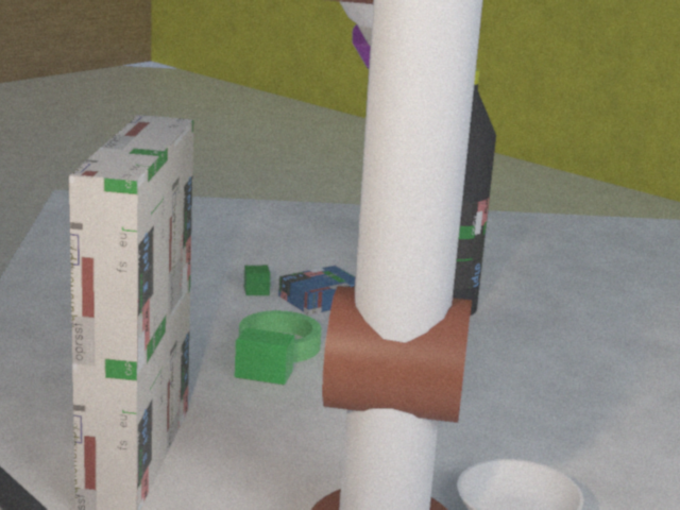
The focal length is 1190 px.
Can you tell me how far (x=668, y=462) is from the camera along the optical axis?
47.21 inches

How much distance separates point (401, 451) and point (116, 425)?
0.252 metres

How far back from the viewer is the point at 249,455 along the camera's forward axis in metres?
1.165

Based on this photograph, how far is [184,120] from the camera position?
1.128 m

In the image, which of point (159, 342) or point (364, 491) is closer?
point (364, 491)

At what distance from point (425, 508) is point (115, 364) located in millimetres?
284

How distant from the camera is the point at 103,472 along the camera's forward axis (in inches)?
40.90

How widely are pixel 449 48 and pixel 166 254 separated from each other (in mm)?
371

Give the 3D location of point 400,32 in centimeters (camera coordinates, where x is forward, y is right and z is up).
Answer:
(81.6, 4.1, 15.2)

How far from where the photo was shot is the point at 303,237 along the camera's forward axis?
176.0cm

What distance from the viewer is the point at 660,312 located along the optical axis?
1571 mm

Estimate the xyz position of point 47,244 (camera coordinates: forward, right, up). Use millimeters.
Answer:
(1667, -406, 14)

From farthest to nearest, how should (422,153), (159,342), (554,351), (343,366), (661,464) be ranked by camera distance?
(554,351)
(661,464)
(159,342)
(343,366)
(422,153)

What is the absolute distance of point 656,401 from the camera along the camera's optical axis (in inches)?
52.25

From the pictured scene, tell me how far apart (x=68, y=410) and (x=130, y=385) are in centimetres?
24.8

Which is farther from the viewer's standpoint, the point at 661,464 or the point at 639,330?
the point at 639,330

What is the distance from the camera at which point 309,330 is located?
55.73 inches
